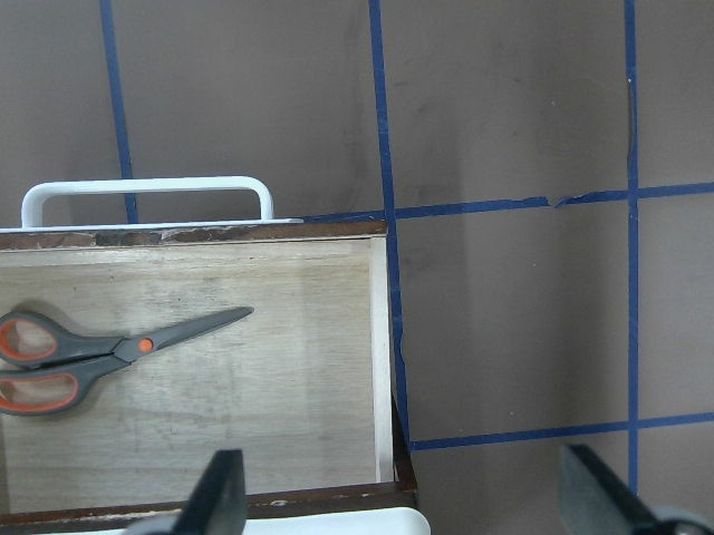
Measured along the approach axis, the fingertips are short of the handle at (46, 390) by 8.4 in.
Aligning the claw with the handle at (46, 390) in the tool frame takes 9.5 in left and 2.0 in down.
